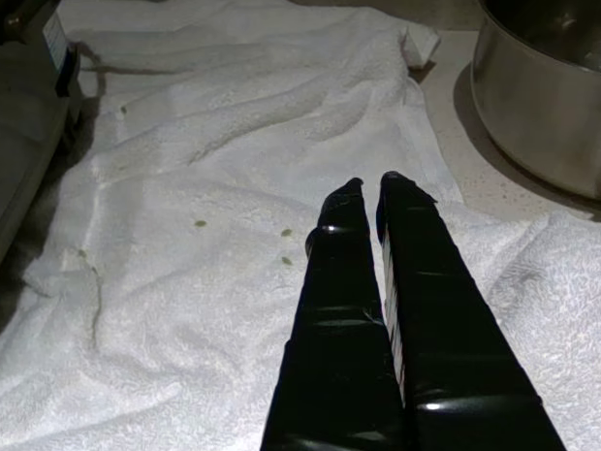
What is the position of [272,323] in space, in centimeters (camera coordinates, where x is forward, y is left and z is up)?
(38.4, 1.8, -6.0)

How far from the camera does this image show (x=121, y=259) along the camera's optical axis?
1.404 ft

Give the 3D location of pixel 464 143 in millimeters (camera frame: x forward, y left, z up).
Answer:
(520, -136, 68)

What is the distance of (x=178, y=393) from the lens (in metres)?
0.354

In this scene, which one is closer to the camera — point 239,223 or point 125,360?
point 125,360

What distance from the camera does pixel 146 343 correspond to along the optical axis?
37.8 cm

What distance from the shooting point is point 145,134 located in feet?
1.682

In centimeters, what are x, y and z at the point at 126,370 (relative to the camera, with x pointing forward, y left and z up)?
(36.6, 10.0, -8.4)

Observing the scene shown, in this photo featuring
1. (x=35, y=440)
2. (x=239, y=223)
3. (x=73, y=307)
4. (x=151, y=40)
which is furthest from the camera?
(x=151, y=40)

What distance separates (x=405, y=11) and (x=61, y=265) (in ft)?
1.409

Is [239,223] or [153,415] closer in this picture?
[153,415]

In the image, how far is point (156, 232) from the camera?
0.445 metres

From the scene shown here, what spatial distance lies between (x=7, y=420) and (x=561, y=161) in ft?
1.260

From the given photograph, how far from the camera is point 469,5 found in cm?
65.7

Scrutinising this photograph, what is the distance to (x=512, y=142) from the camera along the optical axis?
0.465 meters

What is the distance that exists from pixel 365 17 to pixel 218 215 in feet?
0.920

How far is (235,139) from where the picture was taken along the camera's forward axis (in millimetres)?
519

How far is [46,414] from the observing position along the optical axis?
13.74 inches

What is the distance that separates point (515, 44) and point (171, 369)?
0.305m

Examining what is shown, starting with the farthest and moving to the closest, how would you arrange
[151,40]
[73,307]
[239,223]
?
[151,40] > [239,223] > [73,307]

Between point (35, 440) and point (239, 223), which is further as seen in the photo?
point (239, 223)

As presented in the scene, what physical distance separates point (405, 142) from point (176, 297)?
0.230 meters
